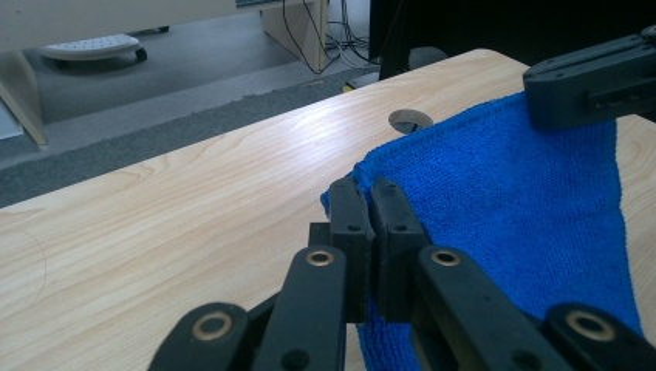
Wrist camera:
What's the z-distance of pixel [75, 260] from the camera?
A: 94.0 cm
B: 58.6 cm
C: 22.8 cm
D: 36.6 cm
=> C: 22.8 cm
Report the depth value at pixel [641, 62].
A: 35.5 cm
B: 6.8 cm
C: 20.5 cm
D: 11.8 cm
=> D: 11.8 cm
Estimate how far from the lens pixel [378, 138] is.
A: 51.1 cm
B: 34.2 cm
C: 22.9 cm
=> B: 34.2 cm
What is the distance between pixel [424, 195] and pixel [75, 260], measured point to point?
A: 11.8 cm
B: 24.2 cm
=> B: 24.2 cm
